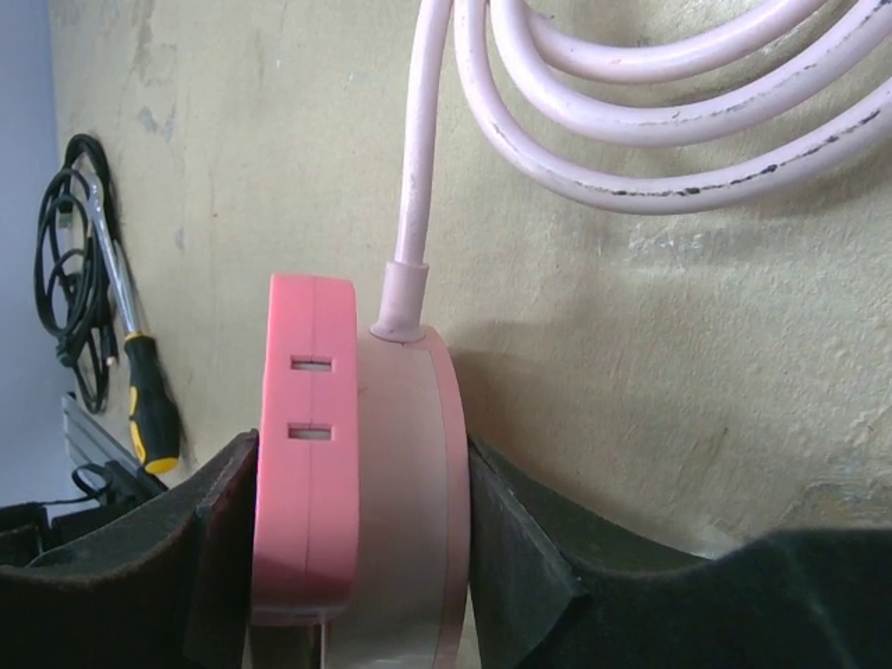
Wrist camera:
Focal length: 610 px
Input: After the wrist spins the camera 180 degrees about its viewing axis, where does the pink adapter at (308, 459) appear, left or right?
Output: Right.
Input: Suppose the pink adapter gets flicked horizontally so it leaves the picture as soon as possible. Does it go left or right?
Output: Left.
